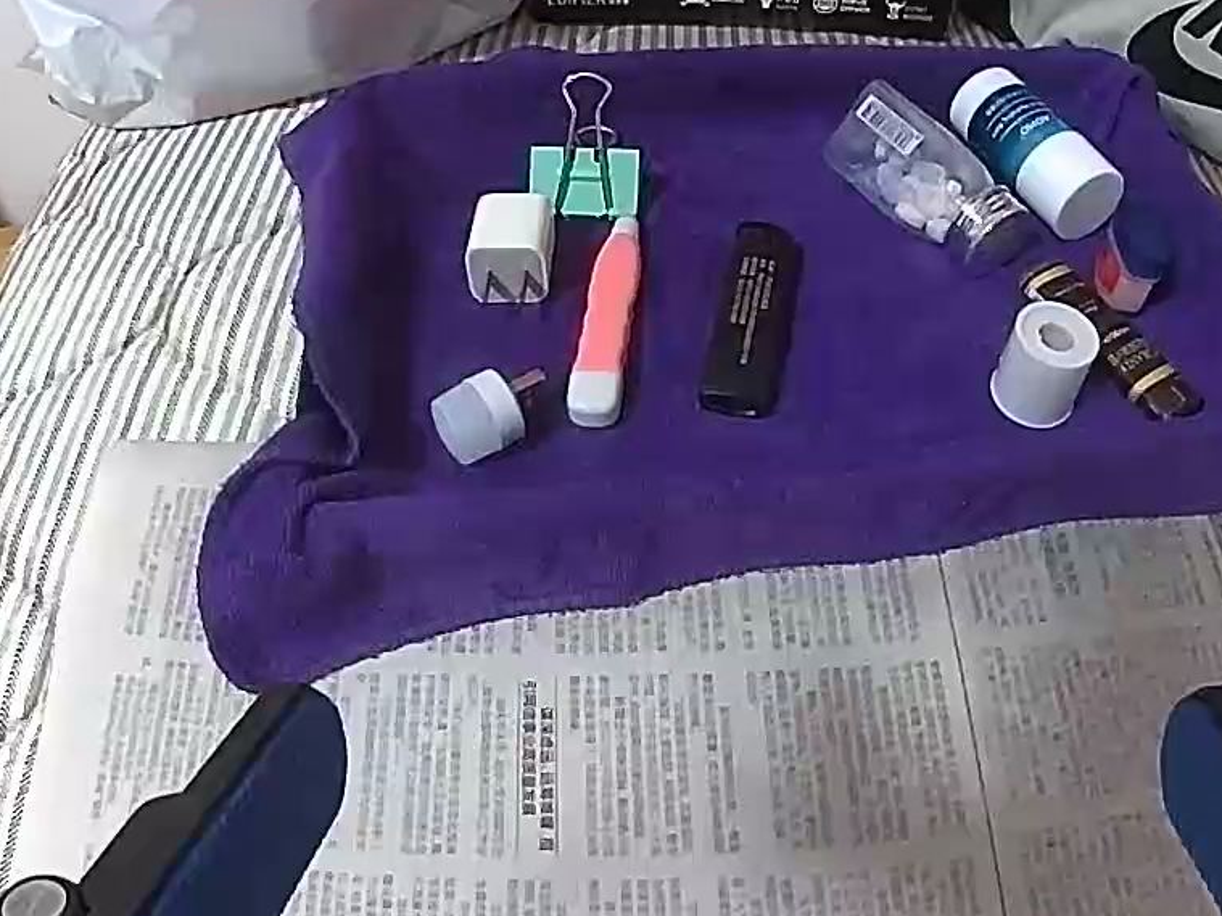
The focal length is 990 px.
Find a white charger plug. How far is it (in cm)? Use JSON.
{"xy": [507, 243], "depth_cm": 31.1}
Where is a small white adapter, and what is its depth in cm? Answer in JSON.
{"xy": [478, 409], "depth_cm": 27.6}
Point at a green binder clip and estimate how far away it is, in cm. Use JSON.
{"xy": [586, 171], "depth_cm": 34.9}
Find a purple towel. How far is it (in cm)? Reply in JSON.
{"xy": [773, 488], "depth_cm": 25.6}
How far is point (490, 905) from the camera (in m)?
0.213
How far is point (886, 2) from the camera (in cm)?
44.9
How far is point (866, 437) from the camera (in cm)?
30.6
